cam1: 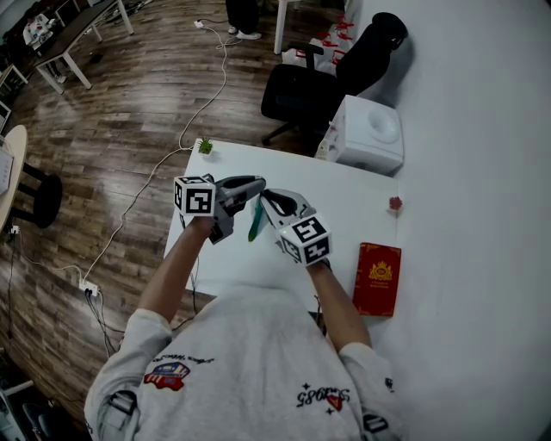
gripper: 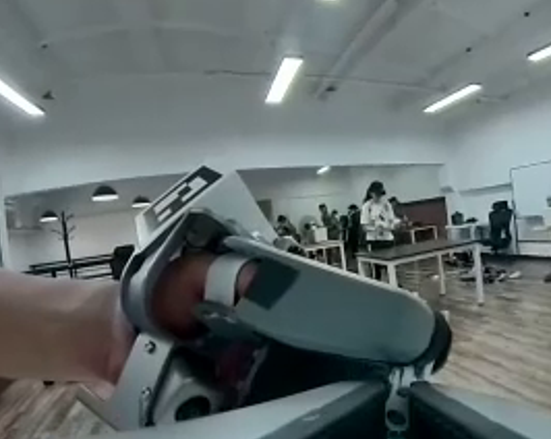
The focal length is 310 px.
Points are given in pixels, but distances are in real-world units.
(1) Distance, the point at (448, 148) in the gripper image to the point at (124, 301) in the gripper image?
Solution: 22.8 ft
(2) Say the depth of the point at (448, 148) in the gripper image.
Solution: 19.2 ft
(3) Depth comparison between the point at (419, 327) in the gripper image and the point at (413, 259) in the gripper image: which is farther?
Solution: the point at (413, 259) in the gripper image
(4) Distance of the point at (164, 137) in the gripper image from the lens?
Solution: 17.4 ft
